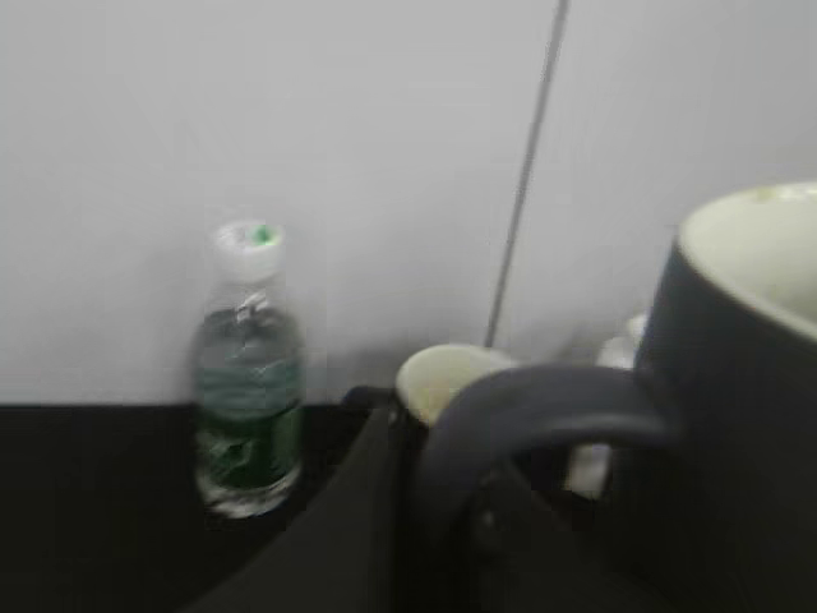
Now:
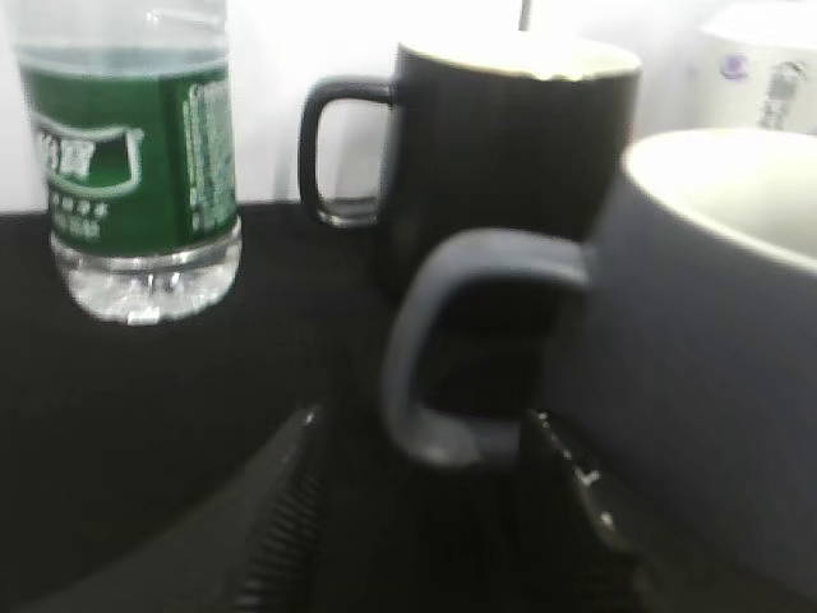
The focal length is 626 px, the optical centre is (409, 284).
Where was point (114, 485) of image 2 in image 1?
out of view
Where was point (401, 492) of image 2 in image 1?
out of view
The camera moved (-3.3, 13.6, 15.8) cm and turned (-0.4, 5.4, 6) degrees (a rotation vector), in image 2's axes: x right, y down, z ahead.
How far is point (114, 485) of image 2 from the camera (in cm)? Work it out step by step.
Match in image 1: out of view, so can't triangulate
Depth by eye ≈ 13.9 cm
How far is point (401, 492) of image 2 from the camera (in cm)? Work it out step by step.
Match in image 1: out of view, so can't triangulate
Depth by eye ≈ 14.3 cm
